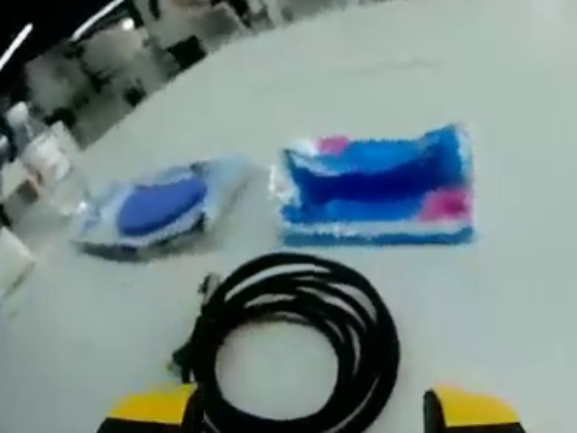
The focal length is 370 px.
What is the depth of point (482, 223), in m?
0.20
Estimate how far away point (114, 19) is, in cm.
388.4
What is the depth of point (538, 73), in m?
0.31
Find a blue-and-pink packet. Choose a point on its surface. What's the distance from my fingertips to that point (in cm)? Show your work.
Where the fingertips would meet: pixel (335, 367), depth ≈ 12.8 cm
Blue-and-pink packet: pixel (382, 187), depth ≈ 23.4 cm
Forward = object depth − fingertip depth = 23.4 − 12.8 = 10.6 cm
Right of the fingertips ≈ 3.9 cm
Down from the fingertips ≈ -7.6 cm
Total distance = √(forward² + right² + down²) = √(10.6² + 3.9² + (-7.6)²) = 13.6 cm
